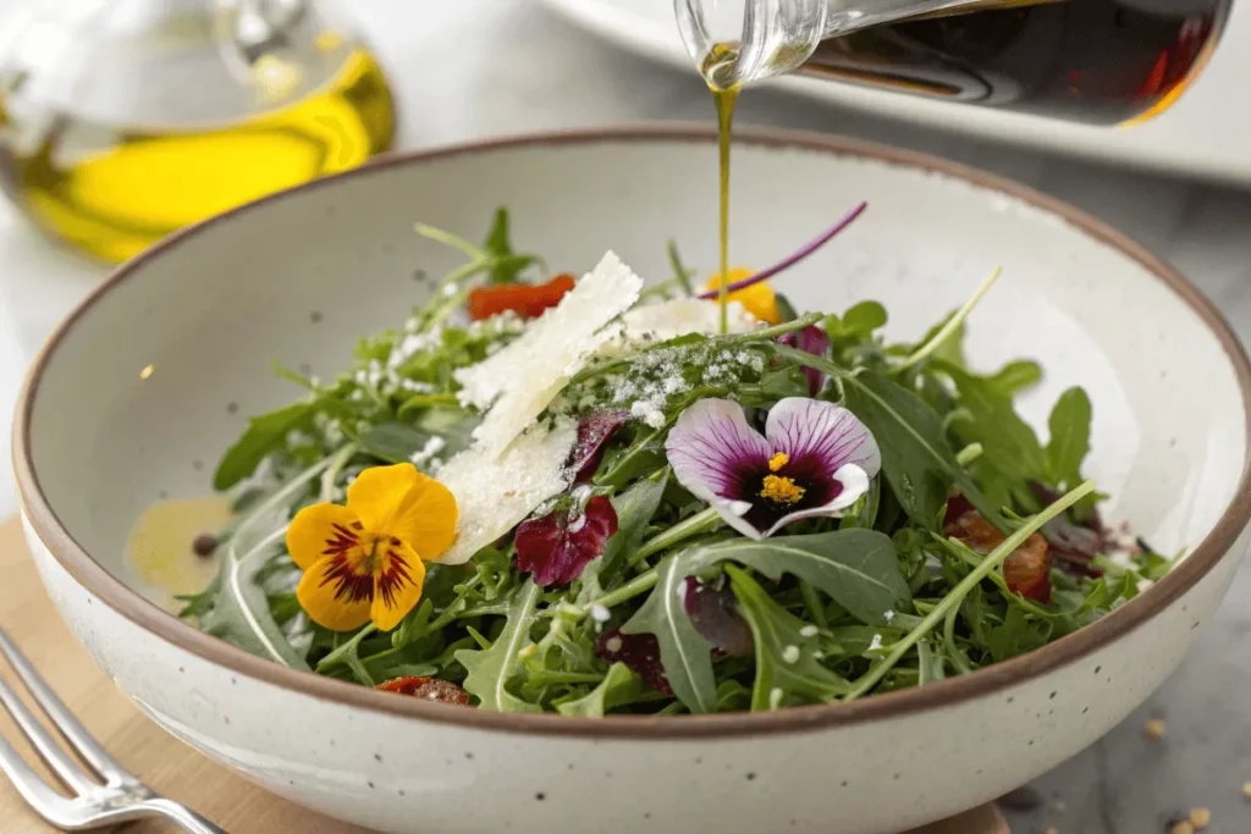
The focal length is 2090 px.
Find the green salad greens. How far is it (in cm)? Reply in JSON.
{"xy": [656, 503], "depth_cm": 34.9}
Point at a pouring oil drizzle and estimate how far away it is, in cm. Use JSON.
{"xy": [723, 137], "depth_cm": 38.1}
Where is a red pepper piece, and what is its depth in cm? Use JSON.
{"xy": [518, 298], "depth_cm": 43.5}
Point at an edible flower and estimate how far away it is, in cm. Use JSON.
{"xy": [773, 462], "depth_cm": 34.5}
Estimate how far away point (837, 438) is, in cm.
35.1
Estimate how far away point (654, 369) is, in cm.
36.3
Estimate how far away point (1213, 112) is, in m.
0.520
